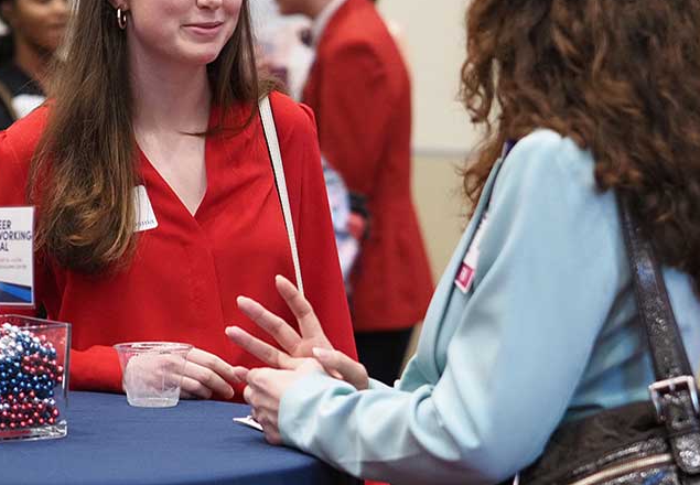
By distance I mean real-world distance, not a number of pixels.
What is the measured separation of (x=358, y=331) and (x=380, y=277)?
18cm

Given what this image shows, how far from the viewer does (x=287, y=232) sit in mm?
2333

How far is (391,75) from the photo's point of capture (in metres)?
4.48

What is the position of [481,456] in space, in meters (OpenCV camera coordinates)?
(0.14, 0.22, 1.56)

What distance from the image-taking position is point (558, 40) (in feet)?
5.23

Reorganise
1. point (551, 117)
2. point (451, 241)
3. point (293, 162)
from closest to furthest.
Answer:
point (551, 117) < point (293, 162) < point (451, 241)

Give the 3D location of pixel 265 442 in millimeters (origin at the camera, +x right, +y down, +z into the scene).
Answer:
(-103, 242, 1806)

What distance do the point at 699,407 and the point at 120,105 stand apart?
3.65ft

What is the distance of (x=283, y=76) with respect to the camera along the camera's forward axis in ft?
18.1

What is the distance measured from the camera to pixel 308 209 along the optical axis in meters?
2.40

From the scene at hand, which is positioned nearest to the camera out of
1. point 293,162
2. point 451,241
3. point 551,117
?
point 551,117

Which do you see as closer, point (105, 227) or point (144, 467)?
point (144, 467)

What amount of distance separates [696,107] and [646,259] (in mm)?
186

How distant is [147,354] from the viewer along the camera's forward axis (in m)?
2.04

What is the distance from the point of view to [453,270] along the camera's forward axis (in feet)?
5.54

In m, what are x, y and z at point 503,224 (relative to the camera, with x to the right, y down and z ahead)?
(0.16, -0.02, 1.57)

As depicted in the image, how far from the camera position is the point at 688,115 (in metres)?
1.62

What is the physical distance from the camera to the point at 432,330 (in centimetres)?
173

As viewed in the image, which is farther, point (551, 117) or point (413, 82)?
point (413, 82)

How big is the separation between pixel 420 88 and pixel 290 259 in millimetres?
4264

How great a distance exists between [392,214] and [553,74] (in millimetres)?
2942

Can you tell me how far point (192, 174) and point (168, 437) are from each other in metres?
0.62

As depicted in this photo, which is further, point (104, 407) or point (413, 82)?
point (413, 82)
